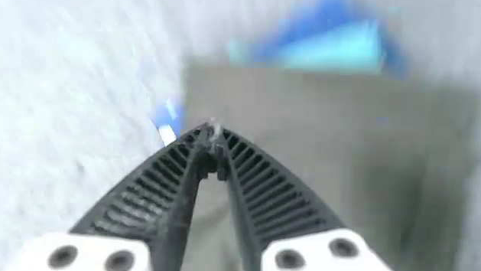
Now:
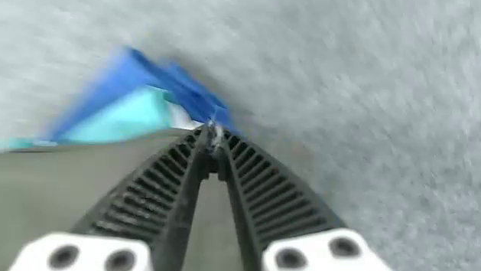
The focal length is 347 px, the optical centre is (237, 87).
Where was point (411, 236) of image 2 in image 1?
out of view
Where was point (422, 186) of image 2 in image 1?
out of view
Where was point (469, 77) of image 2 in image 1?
out of view
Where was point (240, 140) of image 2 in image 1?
on the gripper
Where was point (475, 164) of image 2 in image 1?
out of view
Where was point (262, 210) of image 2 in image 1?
on the gripper
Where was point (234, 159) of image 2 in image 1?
on the gripper
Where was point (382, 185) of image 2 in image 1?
out of view
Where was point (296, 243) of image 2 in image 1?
on the gripper
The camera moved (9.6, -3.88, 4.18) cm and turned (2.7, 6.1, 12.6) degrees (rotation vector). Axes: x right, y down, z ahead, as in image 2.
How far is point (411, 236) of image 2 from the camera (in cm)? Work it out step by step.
Match in image 1: out of view, so can't triangulate
Estimated depth ≈ 21.5 cm
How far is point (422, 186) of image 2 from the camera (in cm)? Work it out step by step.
Match in image 1: out of view, so can't triangulate
Estimated depth ≈ 22.1 cm
